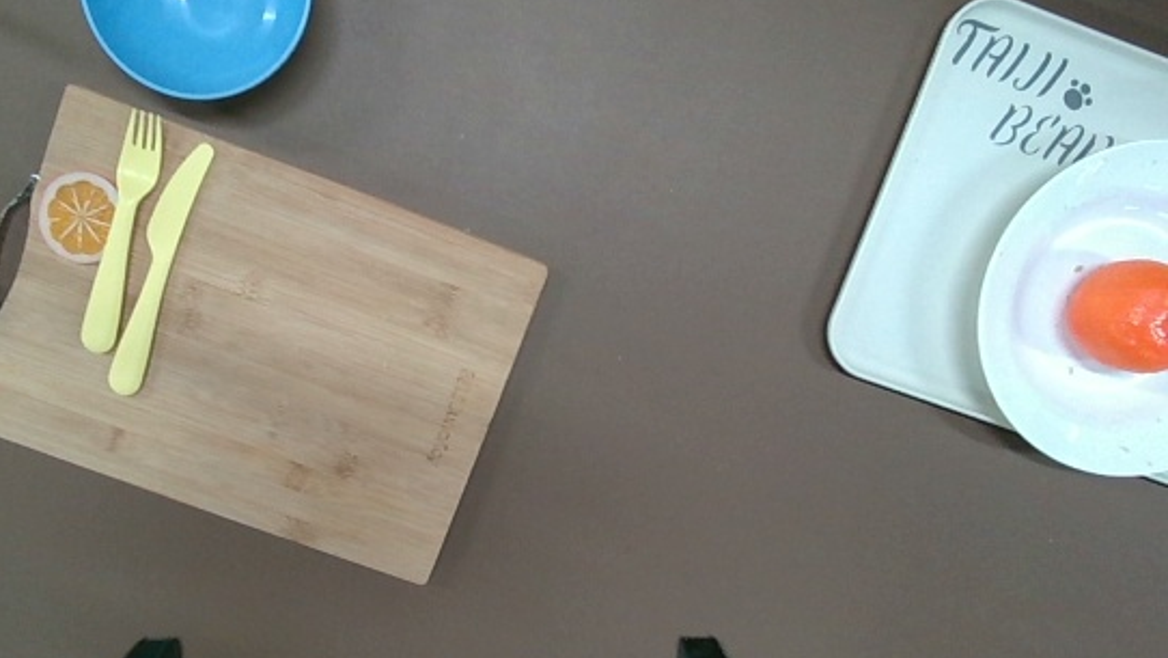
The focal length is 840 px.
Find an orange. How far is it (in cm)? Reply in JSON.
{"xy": [1125, 311], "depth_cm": 52.4}
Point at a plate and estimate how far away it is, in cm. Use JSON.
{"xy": [1026, 298], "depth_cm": 57.5}
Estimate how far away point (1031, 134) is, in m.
0.561
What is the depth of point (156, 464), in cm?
56.3
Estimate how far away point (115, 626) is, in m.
0.587
